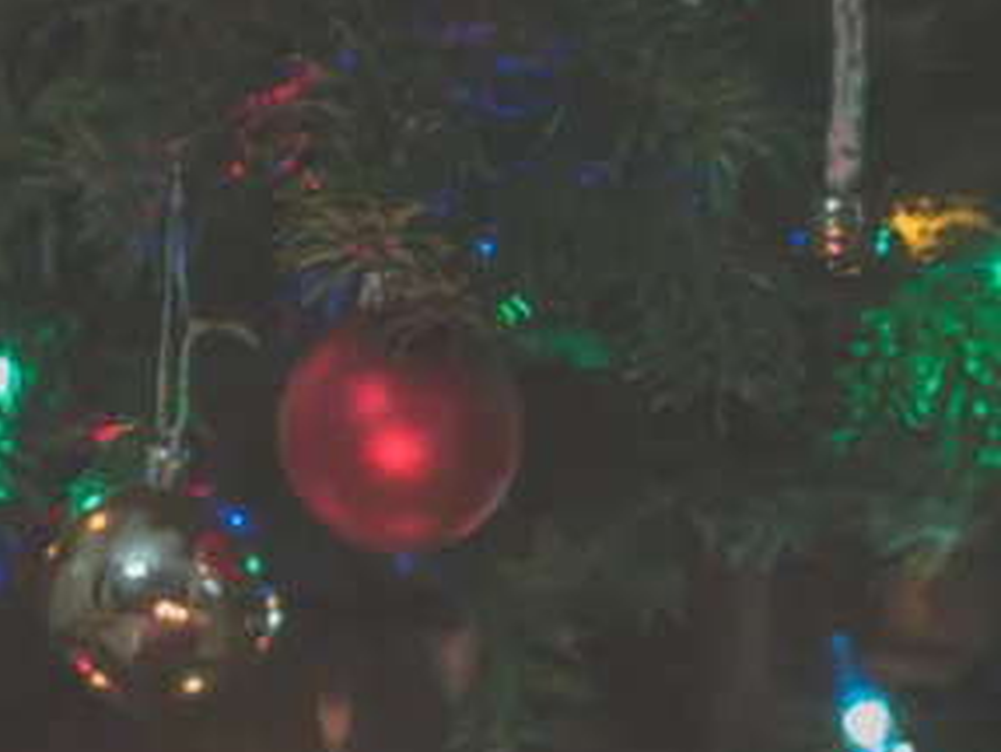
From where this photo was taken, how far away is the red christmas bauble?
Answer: Roughly 1087 mm.
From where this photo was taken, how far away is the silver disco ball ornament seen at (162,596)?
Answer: Roughly 1101 mm.
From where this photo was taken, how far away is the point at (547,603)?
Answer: Roughly 1191 mm.
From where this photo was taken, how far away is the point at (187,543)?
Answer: Roughly 1109 mm.
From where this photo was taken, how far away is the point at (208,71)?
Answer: Roughly 1152 mm.
